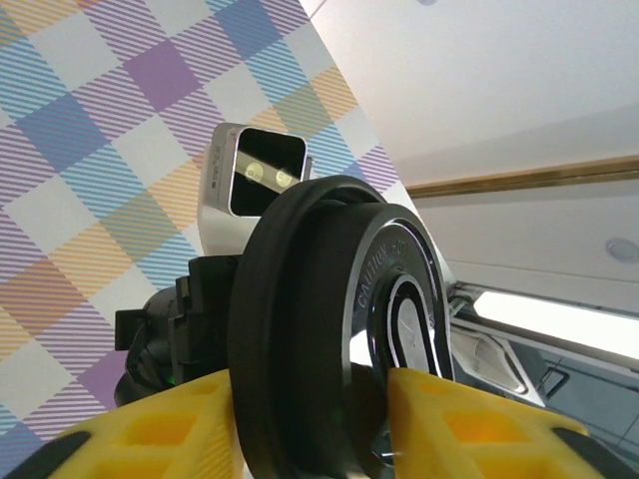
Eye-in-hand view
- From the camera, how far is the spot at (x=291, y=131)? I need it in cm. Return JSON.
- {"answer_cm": 72.4}
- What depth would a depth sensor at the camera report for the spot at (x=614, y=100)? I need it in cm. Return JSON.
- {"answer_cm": 143.7}
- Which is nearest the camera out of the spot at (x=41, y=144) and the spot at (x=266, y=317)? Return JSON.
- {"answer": "spot at (x=266, y=317)"}
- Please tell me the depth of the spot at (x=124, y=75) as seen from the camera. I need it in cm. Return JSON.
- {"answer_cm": 61.1}
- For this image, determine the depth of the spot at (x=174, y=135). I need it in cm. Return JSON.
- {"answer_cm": 64.6}
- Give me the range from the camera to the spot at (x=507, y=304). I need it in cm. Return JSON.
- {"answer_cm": 73.9}
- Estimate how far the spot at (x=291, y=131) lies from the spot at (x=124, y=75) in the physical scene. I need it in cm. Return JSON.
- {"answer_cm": 28.6}
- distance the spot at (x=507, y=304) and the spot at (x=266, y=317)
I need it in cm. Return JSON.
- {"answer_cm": 76.3}
